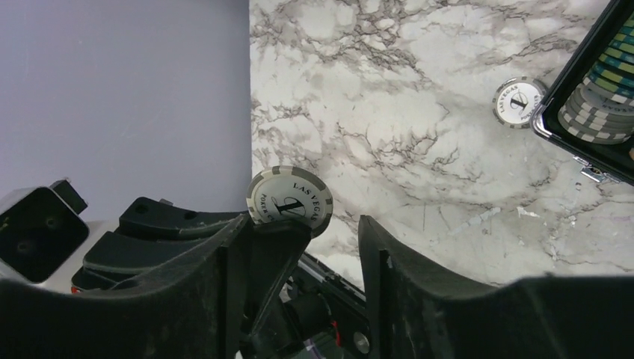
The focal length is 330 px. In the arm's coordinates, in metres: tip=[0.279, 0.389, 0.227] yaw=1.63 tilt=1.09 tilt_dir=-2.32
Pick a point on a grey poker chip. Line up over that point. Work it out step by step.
Grey poker chip: at (520, 93)
Where the gripper would land: (307, 222)
Error right in the picture ≈ 0.005 m
Error up in the picture ≈ 0.067 m
Picture right, in the arm's axes = (cos(yaw), sin(yaw)) = (cos(1.63), sin(1.63)) = (-0.059, 0.998)
Picture up, in the arm's axes = (-sin(yaw), cos(yaw)) = (-0.998, -0.059)
Move = error right * picture right + error up * picture up = 0.005 * (-0.059, 0.998) + 0.067 * (-0.998, -0.059) = (-0.067, 0.001) m
New position = tip + move = (0.279, 0.389) + (-0.067, 0.001) = (0.212, 0.390) m
Distance to move = sqrt((-0.067)^2 + 0.001^2) = 0.067 m
Lined up before moving (within 0.02 m)? 0.067 >= 0.02, so no
